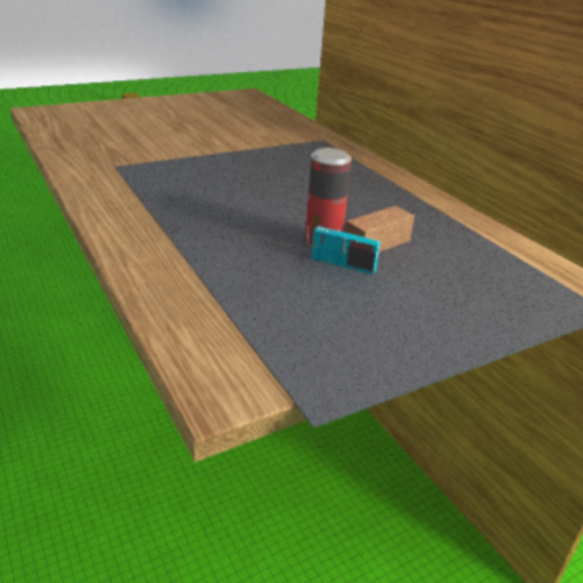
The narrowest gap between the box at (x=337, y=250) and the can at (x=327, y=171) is 1.1 cm.
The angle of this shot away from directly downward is 57°.
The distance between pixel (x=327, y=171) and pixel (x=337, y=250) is 10.4 cm.
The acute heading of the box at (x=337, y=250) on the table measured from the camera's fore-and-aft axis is 69°.
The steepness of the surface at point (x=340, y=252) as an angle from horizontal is 90°.
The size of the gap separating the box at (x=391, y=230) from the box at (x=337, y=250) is 2.1 cm.
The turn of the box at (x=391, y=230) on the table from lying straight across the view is 38°.
